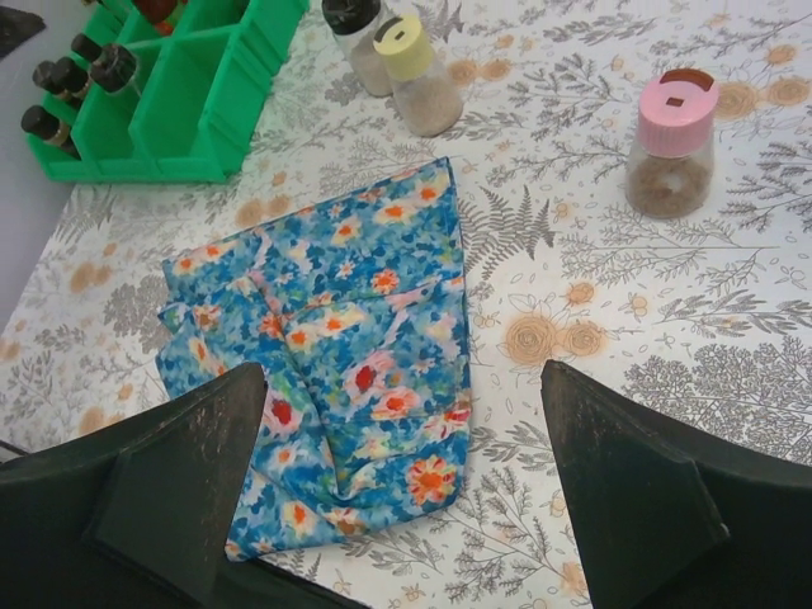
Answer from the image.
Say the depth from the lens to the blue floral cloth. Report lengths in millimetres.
484 mm.

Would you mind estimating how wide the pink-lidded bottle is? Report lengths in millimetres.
50 mm.

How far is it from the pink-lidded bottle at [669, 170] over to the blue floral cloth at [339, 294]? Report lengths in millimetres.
297 mm.

